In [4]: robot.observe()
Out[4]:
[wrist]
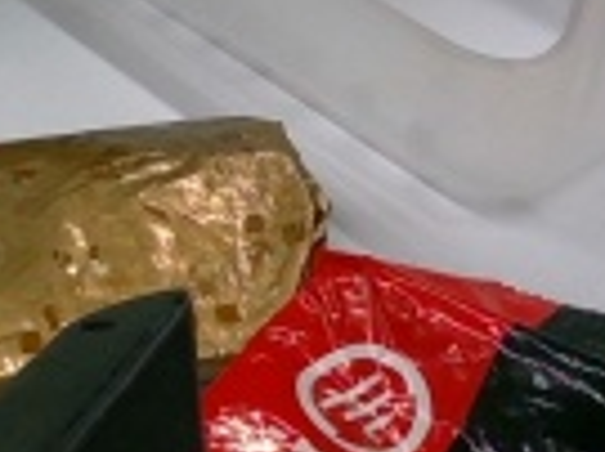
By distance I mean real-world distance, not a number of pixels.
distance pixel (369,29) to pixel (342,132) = 47 millimeters
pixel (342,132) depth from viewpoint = 299 millimeters
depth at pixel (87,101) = 316 millimeters
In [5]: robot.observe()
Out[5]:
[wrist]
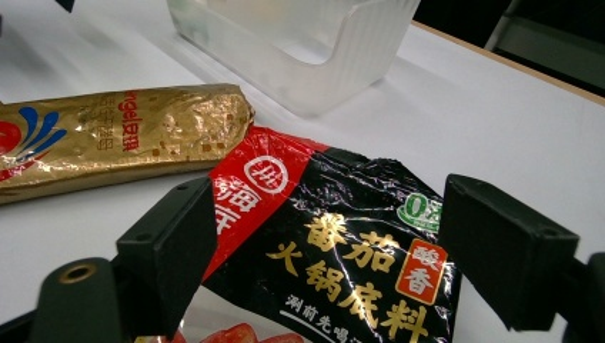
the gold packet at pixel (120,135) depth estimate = 193 millimeters
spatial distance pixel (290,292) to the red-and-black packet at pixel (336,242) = 37 millimeters
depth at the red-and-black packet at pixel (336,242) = 159 millimeters
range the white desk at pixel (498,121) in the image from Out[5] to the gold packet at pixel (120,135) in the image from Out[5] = 318 millimeters
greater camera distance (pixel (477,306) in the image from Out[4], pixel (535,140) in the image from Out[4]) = pixel (535,140) in the image from Out[4]
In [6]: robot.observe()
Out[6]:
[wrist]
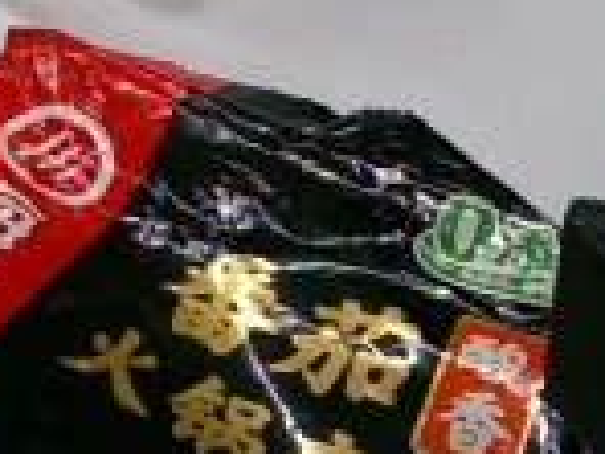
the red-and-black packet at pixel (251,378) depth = 163 millimeters
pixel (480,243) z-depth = 185 millimeters
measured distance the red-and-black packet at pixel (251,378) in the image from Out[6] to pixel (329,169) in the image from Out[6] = 51 millimeters
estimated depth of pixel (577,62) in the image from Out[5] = 1326 millimeters
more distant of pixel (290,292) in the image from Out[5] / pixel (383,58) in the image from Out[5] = pixel (383,58) in the image from Out[5]
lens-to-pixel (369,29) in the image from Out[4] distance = 258 millimeters
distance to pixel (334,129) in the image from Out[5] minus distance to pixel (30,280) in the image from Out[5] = 108 millimeters
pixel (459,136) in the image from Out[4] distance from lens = 252 millimeters
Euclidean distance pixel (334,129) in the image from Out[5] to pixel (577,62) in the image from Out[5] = 1632 millimeters
